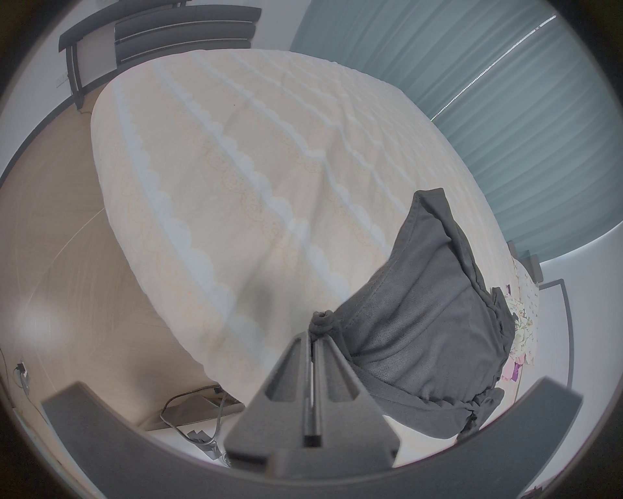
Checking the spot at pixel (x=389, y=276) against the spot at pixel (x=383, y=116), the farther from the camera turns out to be the spot at pixel (x=383, y=116).
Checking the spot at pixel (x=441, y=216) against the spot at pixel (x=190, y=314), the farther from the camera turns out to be the spot at pixel (x=441, y=216).
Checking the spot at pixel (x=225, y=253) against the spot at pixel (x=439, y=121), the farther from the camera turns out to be the spot at pixel (x=439, y=121).
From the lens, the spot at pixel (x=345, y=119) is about 9 in away.
